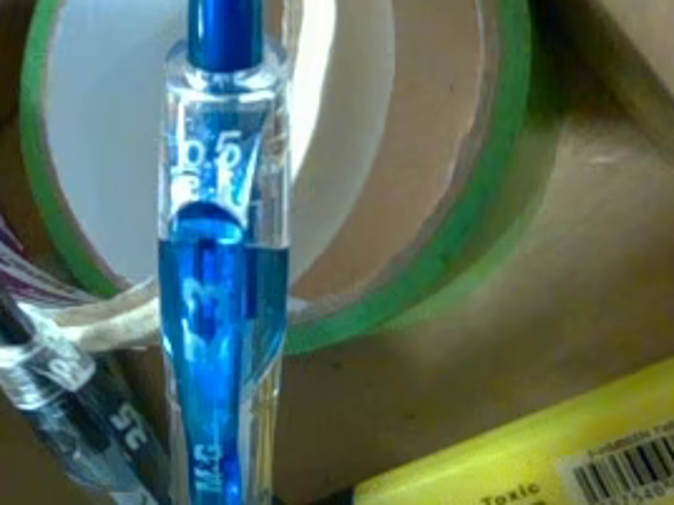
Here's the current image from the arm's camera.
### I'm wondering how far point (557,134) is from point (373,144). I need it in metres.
approx. 0.063 m

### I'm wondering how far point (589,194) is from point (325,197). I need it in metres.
approx. 0.076 m

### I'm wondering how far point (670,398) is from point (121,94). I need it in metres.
approx. 0.111 m

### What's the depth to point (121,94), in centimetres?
approx. 15.3 cm

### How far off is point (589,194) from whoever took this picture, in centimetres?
approx. 16.3 cm

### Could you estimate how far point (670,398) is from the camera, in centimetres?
approx. 14.5 cm

